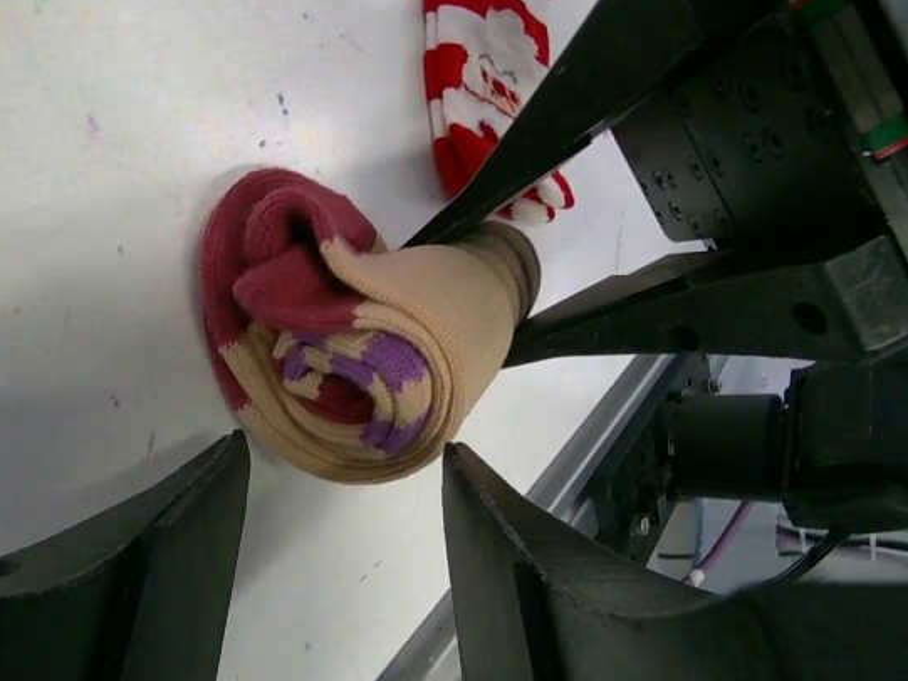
What is the current distance between the fingertips and the argyle roll at (x=356, y=351), in centimeters?
=> 2.4
Would moving the gripper 10cm in its pointing direction leave it still before the sock at (x=485, y=29)? Return a boolean.
=> True
Is the robot's tool lined up with the sock at (x=485, y=29), allowing 3.3cm of error? Return a boolean.
=> False
